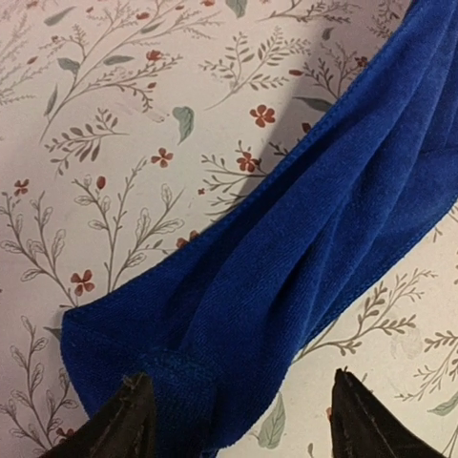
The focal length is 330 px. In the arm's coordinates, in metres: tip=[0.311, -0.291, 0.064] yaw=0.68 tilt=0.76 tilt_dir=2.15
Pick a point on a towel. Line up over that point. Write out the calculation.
Towel: at (217, 322)
Going straight down, the gripper lands at: (234, 371)
Offset right in the image ≈ -0.007 m
Offset up in the image ≈ 0.023 m
Image right, in the arm's axes = (cos(yaw), sin(yaw)) = (cos(0.68), sin(0.68)) = (0.778, 0.629)
Image up, in the arm's axes = (-sin(yaw), cos(yaw)) = (-0.629, 0.778)
Move = offset right × image right + offset up × image up = -0.007 × (0.778, 0.629) + 0.023 × (-0.629, 0.778) = (-0.020, 0.013) m
Target = tip + move = (0.311, -0.291) + (-0.020, 0.013) = (0.291, -0.278) m
Length of the move = √((-0.020)² + 0.013²) = 0.024 m
Lined up before moving (within 0.02 m)? 0.024 ≥ 0.02, so no
